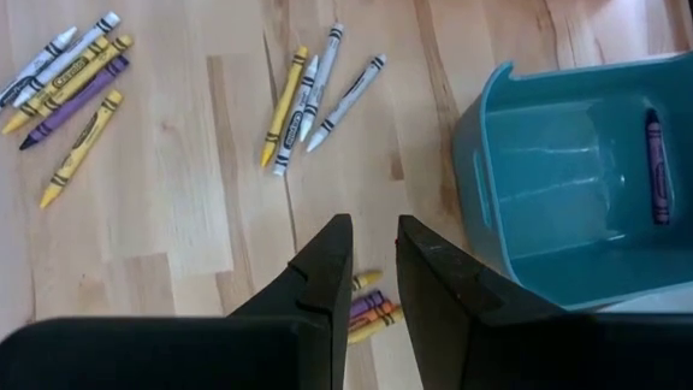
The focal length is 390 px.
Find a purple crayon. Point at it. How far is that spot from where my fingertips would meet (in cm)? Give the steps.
Where the fingertips would meet: at (383, 237), depth ≈ 10.9 cm
Purple crayon: at (652, 164), depth ≈ 30.7 cm
Forward = object depth - fingertip depth = 30.7 - 10.9 = 19.8 cm
Right of the fingertips ≈ 23.3 cm
Down from the fingertips ≈ -2.3 cm
Distance = √(forward² + right² + down²) = √(19.8² + 23.3² + (-2.3)²) = 30.7 cm
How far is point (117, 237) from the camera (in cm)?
26.7
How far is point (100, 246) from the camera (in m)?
0.266
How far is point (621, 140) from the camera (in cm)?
30.9
